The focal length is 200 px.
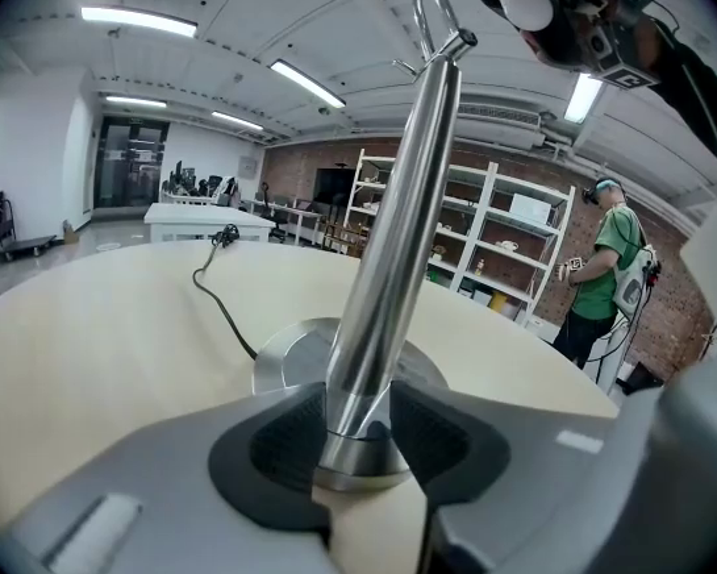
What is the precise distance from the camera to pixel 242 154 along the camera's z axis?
14.785ft

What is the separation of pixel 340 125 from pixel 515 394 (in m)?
5.084

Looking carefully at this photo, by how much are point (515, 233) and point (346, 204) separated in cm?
284.6

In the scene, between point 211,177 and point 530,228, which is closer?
point 530,228

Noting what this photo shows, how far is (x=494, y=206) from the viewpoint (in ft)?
8.137

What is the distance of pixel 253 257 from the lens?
1.268 ft

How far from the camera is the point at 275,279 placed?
30.8cm

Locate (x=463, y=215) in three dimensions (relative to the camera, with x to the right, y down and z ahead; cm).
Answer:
(155.5, -106.3, 265.1)

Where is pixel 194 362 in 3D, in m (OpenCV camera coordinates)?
(-0.124, 0.057, 0.119)

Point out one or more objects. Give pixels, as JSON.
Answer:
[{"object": "upright stem", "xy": [397, 220]}]

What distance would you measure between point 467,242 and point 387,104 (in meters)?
2.683

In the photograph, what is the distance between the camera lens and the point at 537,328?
1847mm

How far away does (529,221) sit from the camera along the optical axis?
5.958ft

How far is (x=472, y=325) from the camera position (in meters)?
0.328

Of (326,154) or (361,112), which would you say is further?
(326,154)

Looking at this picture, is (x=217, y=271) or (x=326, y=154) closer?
(x=217, y=271)

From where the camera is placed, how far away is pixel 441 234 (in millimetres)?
2939

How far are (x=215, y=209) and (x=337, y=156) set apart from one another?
3.831 m
